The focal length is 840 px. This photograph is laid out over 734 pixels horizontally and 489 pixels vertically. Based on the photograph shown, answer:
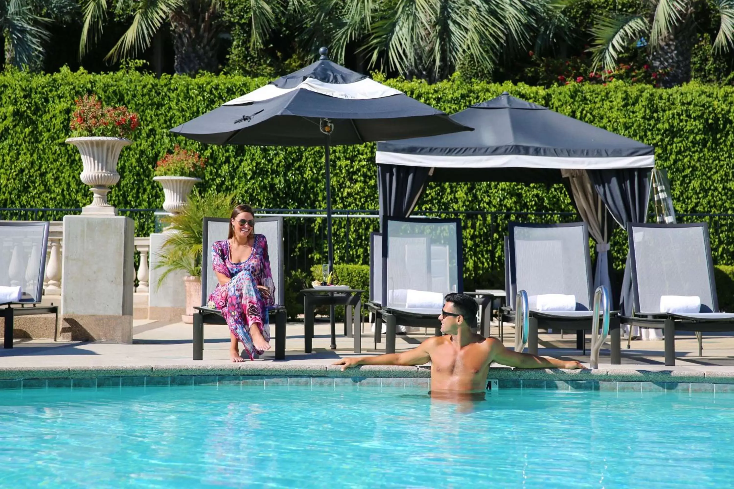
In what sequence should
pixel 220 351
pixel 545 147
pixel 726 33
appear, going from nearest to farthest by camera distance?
pixel 220 351
pixel 545 147
pixel 726 33

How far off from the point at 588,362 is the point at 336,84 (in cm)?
321

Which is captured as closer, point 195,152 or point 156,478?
point 156,478

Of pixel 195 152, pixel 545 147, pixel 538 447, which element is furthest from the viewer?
pixel 195 152

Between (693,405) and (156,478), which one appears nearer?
(156,478)

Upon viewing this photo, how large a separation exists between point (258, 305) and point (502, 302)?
3.06 meters

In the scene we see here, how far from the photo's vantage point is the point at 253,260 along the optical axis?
6.67 m

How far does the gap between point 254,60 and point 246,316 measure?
41.7 feet

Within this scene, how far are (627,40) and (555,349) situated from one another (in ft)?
31.8

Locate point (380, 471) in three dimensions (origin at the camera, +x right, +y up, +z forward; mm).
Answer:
(64, -1079, 3990)

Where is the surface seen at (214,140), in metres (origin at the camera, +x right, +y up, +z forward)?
(-1.46, 1.00, 8.05)

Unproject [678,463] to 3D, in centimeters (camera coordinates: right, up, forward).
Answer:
(157, -111, 425)

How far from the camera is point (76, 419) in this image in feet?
16.5

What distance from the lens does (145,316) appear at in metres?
10.8

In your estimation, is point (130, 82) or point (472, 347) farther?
point (130, 82)

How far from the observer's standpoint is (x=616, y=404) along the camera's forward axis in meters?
5.66

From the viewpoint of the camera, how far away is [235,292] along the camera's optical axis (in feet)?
20.9

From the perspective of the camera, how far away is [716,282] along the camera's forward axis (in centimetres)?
1127

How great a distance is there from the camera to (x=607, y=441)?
15.4 feet

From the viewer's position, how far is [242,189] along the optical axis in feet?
40.3

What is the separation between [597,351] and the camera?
586 centimetres

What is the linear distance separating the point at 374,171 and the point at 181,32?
19.7 ft

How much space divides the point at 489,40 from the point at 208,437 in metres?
12.0
